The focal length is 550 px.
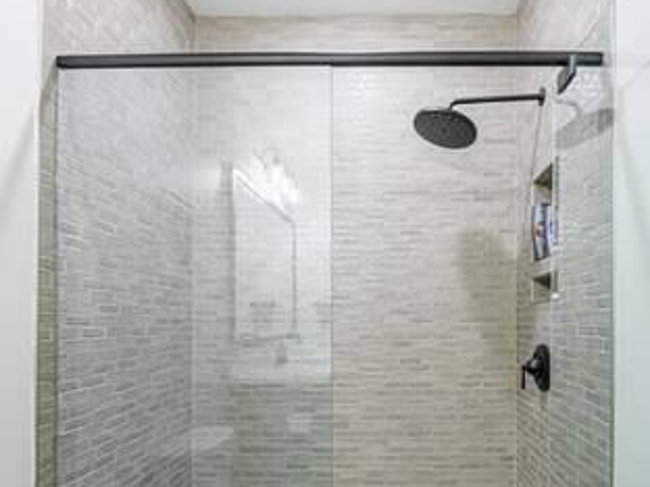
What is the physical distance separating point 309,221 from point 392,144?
966mm

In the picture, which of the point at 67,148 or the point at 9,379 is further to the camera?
the point at 67,148

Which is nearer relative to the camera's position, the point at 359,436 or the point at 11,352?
the point at 11,352

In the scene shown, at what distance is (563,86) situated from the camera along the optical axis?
1717 mm

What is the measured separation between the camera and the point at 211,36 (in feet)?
10.0

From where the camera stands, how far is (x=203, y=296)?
1951 millimetres

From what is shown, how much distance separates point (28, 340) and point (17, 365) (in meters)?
0.08

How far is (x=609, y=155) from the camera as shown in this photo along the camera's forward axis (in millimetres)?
1438

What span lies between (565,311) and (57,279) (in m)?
1.61

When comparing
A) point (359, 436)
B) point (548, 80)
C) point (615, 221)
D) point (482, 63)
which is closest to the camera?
point (615, 221)

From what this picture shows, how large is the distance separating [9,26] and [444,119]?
1.38 meters

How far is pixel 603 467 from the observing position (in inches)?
55.2

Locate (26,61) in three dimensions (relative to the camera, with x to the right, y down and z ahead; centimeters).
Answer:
(-82, -50, 167)

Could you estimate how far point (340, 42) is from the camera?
2.96 m

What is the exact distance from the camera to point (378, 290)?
2.68 m

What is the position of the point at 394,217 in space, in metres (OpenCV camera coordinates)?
(0.36, -0.12, 2.72)

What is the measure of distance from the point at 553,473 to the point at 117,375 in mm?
1559

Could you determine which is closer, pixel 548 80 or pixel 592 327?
pixel 592 327

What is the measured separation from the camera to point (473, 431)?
2.55m

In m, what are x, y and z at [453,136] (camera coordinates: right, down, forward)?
(0.52, -0.41, 2.19)

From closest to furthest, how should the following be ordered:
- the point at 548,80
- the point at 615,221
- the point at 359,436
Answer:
the point at 615,221 < the point at 548,80 < the point at 359,436

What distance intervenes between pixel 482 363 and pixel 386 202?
922 mm

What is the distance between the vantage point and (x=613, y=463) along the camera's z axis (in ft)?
4.42
